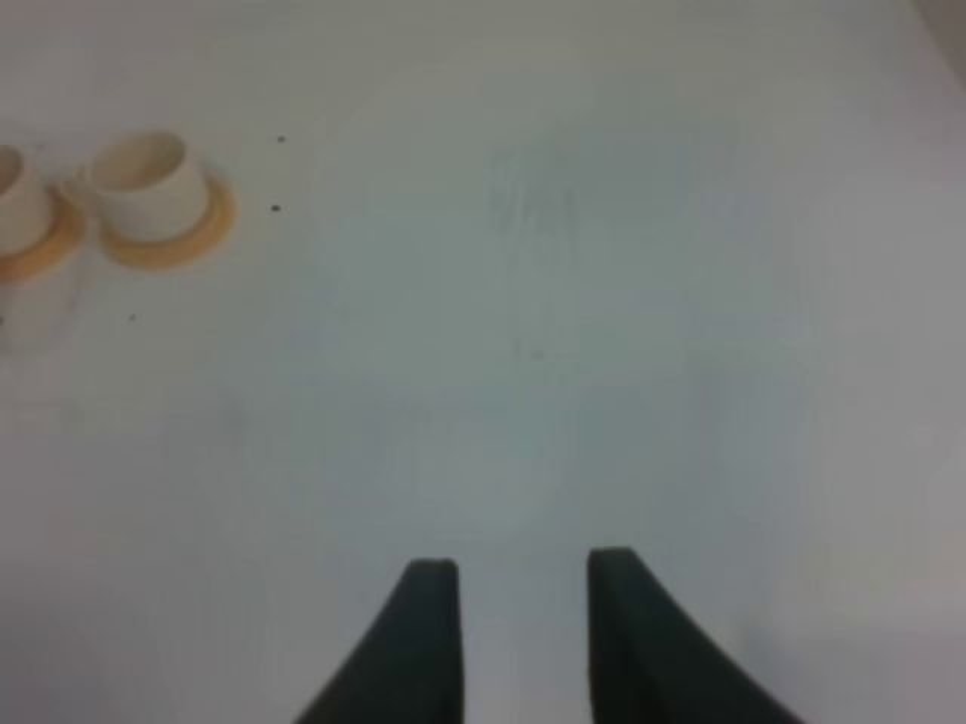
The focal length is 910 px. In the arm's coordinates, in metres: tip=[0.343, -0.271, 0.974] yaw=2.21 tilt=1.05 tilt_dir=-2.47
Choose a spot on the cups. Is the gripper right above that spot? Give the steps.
Cups: at (147, 177)
Where the gripper would land: below the picture
Error right in the picture ≈ -0.185 m
Error up in the picture ≈ 0.317 m
Picture right, in the arm's axes = (cos(yaw), sin(yaw)) = (cos(2.21), sin(2.21)) = (-0.597, 0.803)
Picture up, in the arm's axes = (-sin(yaw), cos(yaw)) = (-0.803, -0.597)
Move = error right × picture right + error up × picture up = -0.185 × (-0.597, 0.803) + 0.317 × (-0.803, -0.597) = (-0.144, -0.338) m
Goal = tip + move = (0.343, -0.271) + (-0.144, -0.338) = (0.199, -0.609) m
Distance to move = √((-0.144)² + (-0.338)²) = 0.367 m
Lined up (within 0.02 m)? 0.367 ≥ 0.02, so no
